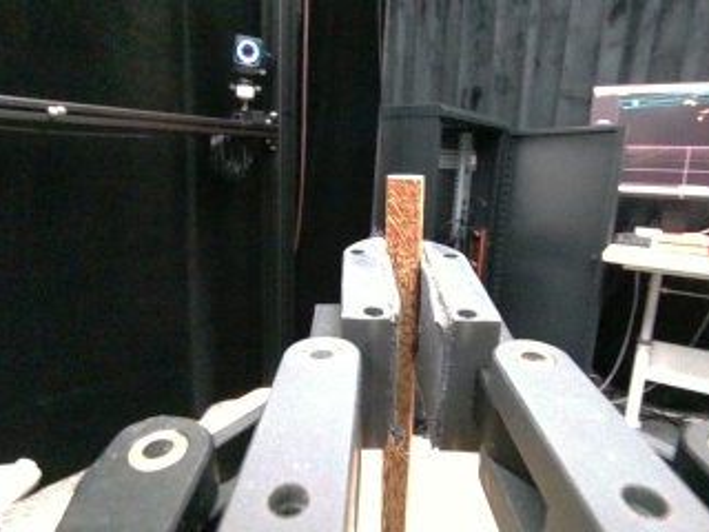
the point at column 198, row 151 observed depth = 1.30 meters
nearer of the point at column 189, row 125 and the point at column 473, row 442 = the point at column 473, row 442
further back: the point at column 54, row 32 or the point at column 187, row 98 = the point at column 187, row 98
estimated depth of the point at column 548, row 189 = 1.72 meters
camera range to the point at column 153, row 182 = 1.19 meters
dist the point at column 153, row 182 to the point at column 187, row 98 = 0.24 meters
